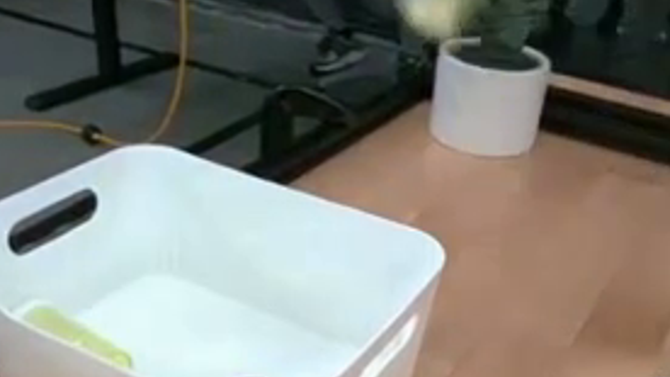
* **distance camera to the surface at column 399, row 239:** 37.3 centimetres
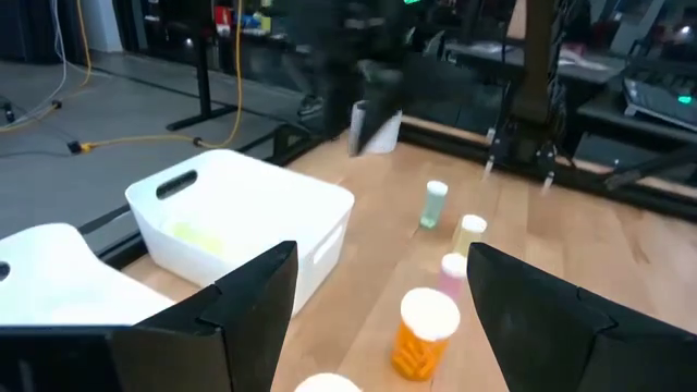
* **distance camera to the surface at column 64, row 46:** 353.9 centimetres
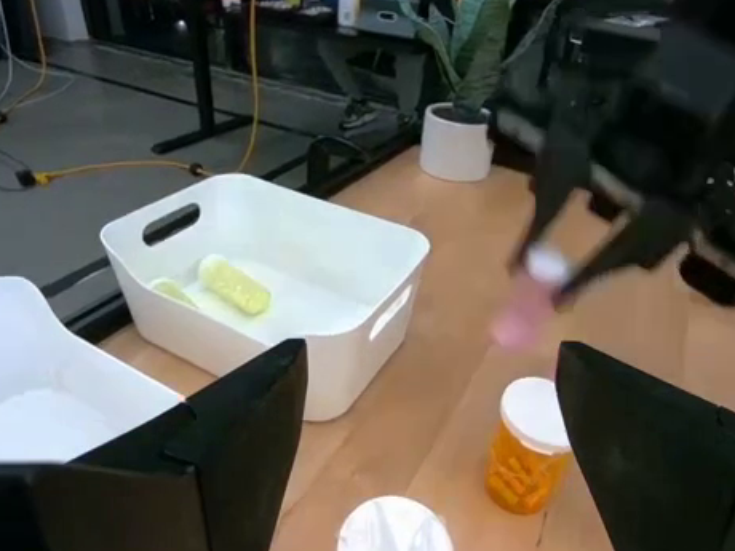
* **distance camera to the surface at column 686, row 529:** 6.5 centimetres
